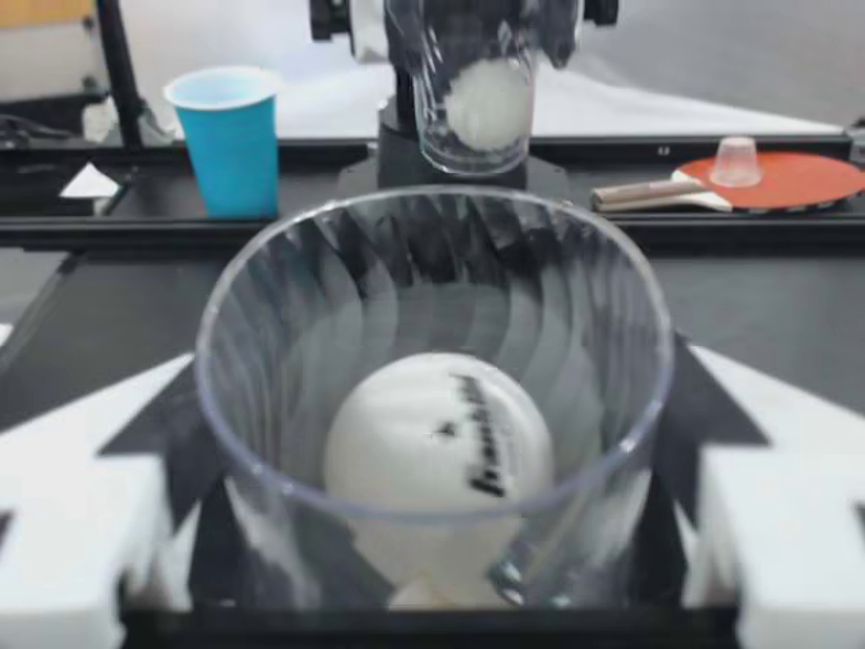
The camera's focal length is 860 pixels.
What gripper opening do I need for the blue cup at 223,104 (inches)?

About 2.9 in across.

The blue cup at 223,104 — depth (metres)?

It's roughly 0.671 m from the lens.

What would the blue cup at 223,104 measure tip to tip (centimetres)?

My estimate is 12.8 cm.

